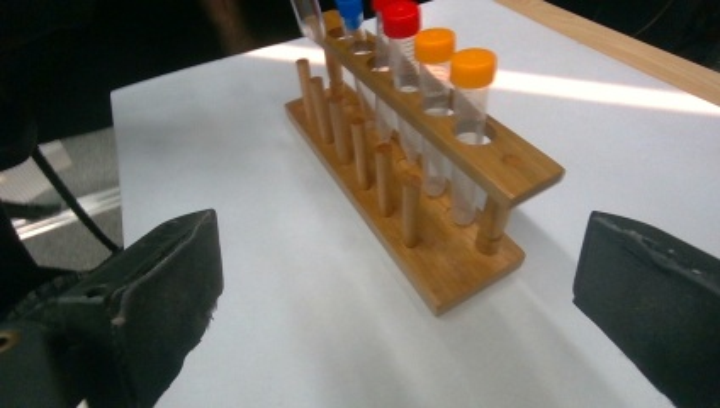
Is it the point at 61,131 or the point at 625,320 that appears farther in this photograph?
the point at 61,131

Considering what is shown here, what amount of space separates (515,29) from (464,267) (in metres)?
0.365

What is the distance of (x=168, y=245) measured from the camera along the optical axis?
0.069 meters

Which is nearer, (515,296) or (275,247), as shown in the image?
(515,296)

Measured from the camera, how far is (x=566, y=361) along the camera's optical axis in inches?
7.76

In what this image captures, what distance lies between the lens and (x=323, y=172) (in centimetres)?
30.7

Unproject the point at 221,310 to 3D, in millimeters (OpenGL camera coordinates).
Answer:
(-87, -67, -232)

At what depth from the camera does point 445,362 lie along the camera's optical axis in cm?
20.1

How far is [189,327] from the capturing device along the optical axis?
0.238 ft

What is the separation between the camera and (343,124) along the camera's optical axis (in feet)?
0.852

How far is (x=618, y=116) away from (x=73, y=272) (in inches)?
19.67

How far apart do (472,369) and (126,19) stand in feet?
4.159

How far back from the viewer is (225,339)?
21.9cm

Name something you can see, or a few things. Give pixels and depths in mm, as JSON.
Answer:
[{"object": "rack", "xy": [442, 247], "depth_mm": 233}]

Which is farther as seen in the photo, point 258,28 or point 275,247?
point 258,28

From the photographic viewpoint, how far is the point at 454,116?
0.192 metres

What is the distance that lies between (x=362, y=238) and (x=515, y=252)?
0.099m

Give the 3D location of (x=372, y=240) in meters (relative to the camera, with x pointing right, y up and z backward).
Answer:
(0.009, -0.026, -0.258)
